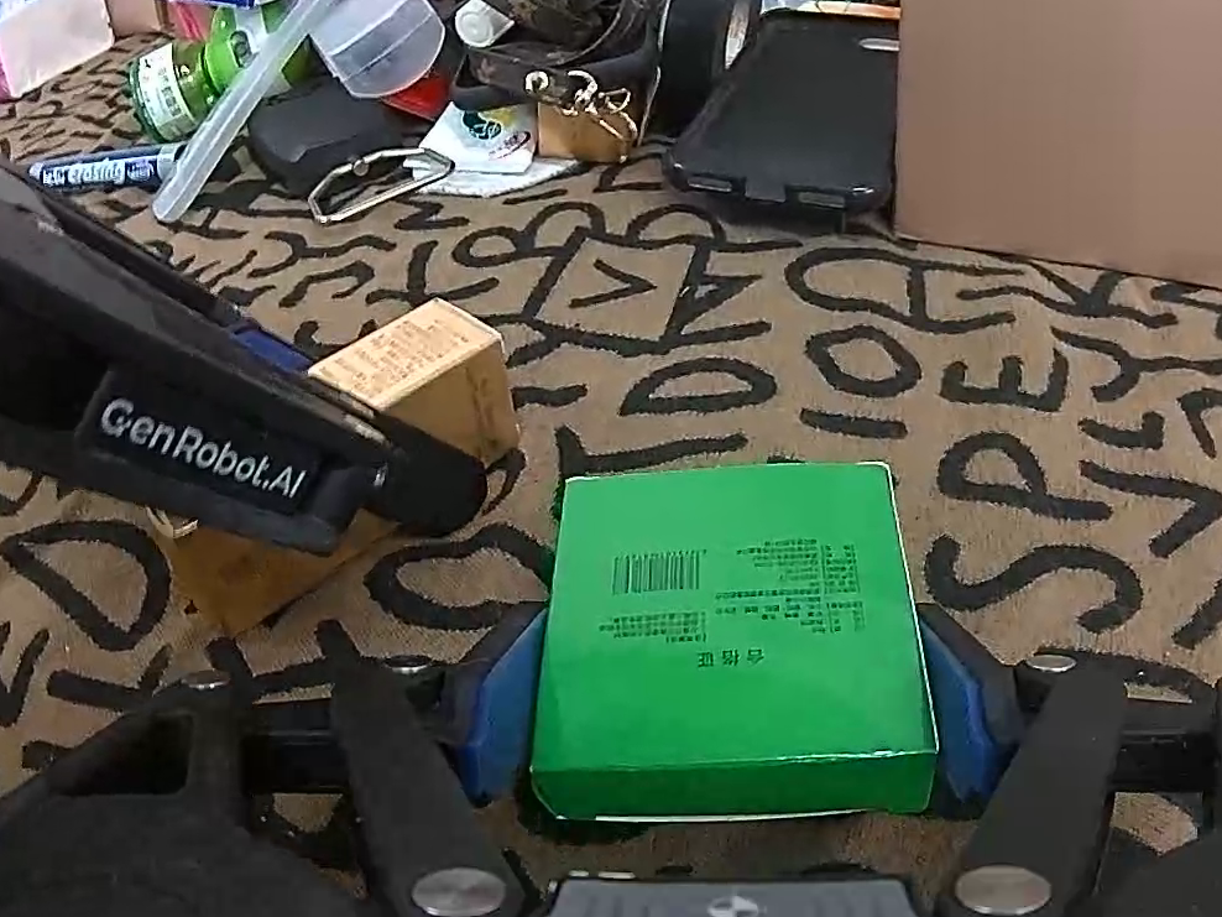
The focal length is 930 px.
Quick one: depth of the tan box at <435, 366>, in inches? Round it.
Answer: Approximately 7 inches
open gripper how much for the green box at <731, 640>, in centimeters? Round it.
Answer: Approximately 5 centimeters
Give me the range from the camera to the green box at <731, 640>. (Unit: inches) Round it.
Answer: Approximately 5 inches
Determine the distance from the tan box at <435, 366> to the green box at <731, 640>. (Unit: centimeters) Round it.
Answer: Approximately 8 centimeters
